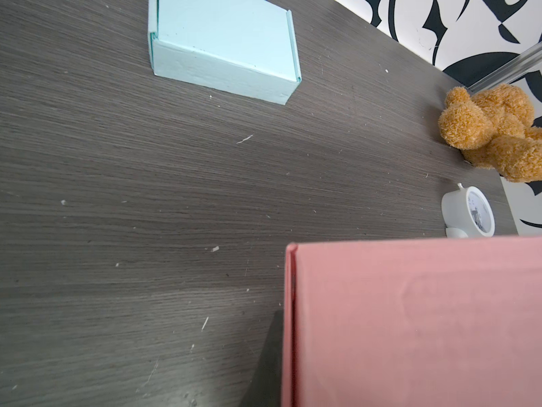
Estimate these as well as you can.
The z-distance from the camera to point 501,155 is 35.7 cm.
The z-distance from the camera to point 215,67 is 23.3 cm.
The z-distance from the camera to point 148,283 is 19.3 cm.
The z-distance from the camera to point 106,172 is 20.1 cm.
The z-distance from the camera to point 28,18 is 20.7 cm.
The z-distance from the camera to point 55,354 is 16.6 cm.
